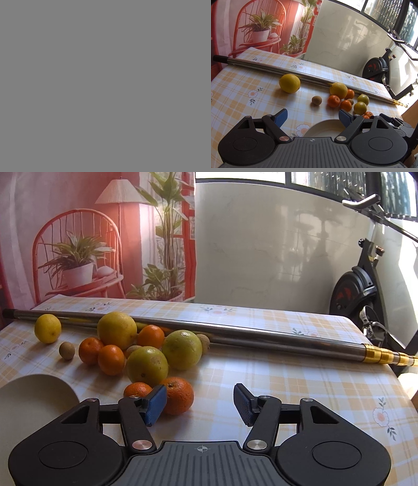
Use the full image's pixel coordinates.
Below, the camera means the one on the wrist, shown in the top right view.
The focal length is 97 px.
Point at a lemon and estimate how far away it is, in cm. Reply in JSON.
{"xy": [289, 83], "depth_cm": 25.5}
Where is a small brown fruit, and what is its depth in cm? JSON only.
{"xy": [316, 100], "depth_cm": 27.0}
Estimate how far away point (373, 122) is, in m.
0.07
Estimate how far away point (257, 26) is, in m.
0.45
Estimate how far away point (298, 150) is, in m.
0.05
